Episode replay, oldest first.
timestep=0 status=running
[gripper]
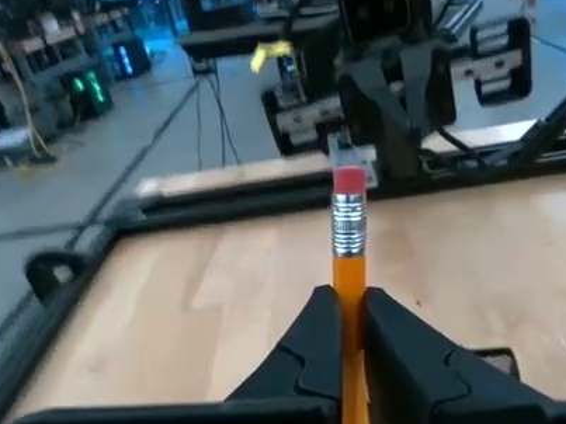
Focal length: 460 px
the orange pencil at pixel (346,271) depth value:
98 millimetres
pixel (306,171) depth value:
624 millimetres
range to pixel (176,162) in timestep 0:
3056 millimetres
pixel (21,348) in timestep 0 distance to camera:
408 millimetres
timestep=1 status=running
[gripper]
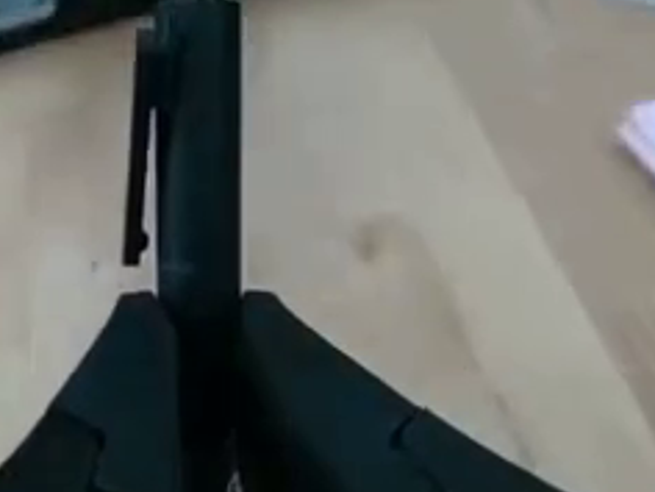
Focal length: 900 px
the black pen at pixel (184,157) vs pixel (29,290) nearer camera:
the black pen at pixel (184,157)
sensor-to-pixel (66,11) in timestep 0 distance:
4122 millimetres
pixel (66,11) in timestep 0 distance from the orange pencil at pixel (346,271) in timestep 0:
4789 millimetres
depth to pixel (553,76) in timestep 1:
474 millimetres
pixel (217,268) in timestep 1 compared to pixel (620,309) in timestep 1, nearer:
pixel (217,268) in timestep 1
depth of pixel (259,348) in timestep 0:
370 millimetres
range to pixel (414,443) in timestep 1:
73 millimetres
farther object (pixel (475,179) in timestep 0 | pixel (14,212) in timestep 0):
pixel (14,212) in timestep 0
